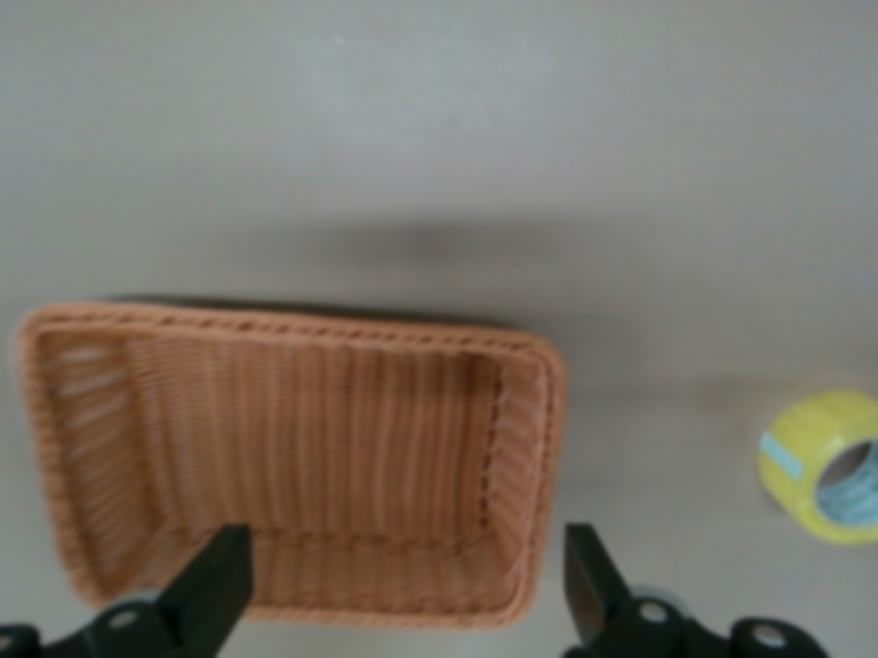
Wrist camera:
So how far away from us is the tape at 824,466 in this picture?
~15.2 in

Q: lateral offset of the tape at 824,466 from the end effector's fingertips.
right: 11.4 in

